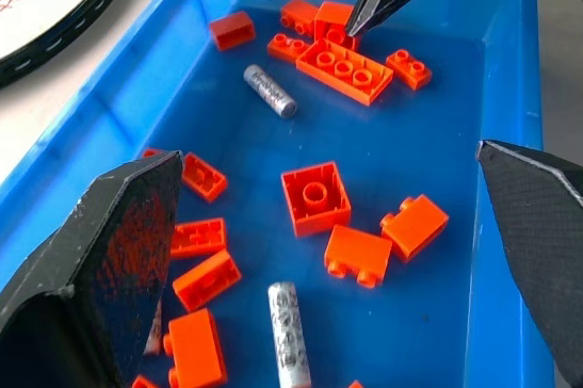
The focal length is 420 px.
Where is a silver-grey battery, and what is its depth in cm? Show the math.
Position in the image: (286, 319)
Endpoints: (274, 339), (302, 335)
Apparent size = sqrt((302 - 274)^2 + (339 - 335)^2) = 28 px
Actual size ≈ 1.3 cm
Depth = focal length * actual size / apparent size = 420 * 1.3 / 28 = 19.5 cm
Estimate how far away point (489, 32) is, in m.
0.29
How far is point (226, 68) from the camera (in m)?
0.30
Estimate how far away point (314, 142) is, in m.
0.26
